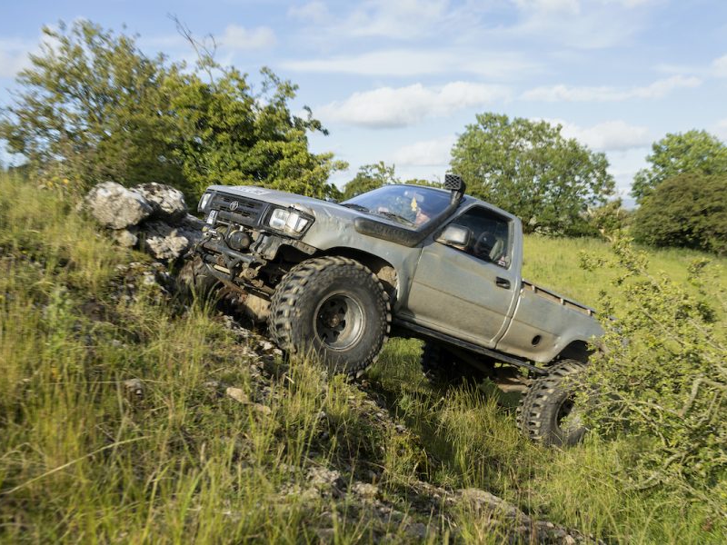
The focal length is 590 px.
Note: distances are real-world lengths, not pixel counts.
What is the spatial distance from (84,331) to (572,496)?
12.6 feet

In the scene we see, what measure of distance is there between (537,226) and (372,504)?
51.5 meters

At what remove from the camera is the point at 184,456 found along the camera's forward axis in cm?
282

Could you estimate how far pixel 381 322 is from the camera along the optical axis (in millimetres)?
4862

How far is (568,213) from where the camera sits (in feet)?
171

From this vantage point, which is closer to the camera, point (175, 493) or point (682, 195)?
point (175, 493)

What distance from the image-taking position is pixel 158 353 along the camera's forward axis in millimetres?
3875

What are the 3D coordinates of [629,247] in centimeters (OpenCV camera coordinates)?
(238, -22, 533)

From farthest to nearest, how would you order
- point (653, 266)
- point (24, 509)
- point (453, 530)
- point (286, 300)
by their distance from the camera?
point (653, 266), point (286, 300), point (453, 530), point (24, 509)

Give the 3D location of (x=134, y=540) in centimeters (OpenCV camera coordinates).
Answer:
(-84, 98, 213)

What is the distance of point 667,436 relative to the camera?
507 centimetres

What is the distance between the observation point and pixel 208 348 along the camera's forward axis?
4.27m

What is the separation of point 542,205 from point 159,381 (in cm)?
5272

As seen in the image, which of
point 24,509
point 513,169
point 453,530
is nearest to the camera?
point 24,509

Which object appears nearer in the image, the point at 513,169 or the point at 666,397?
the point at 666,397

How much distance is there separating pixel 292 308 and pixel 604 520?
9.43ft

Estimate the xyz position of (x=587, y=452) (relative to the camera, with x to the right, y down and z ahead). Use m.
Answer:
(2.18, 1.76, 5.77)

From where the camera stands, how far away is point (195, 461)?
9.21 feet

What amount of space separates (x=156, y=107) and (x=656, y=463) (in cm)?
1385

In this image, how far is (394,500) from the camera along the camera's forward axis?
338 centimetres

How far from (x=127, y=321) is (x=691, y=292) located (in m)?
4.62

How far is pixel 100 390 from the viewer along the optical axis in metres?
3.23

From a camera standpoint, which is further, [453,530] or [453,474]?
[453,474]
